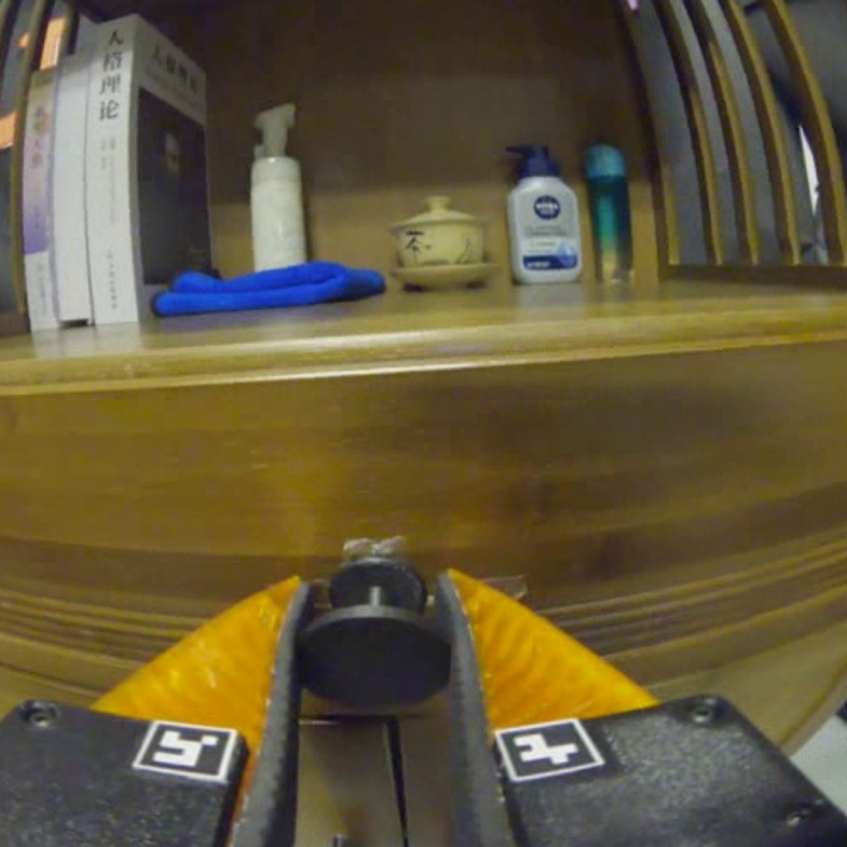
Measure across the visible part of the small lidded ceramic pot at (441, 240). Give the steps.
Real size ~ 7.3 cm
Opposite edges: (394, 245), (486, 238)
Size in pixels = sqrt((486 - 394)**2 + (245 - 238)**2) = 92 px
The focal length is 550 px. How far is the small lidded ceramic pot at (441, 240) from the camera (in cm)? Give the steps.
Distance from the camera = focal length * real size / size in pixels = 550 * 7.3 / 92 = 43.6 cm
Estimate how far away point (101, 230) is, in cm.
34.0
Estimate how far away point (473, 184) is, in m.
0.465
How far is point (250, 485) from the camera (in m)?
0.143
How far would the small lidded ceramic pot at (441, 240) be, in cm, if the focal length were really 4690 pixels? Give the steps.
Distance from the camera = focal length * real size / size in pixels = 4690 * 7.3 / 92 = 372.1 cm
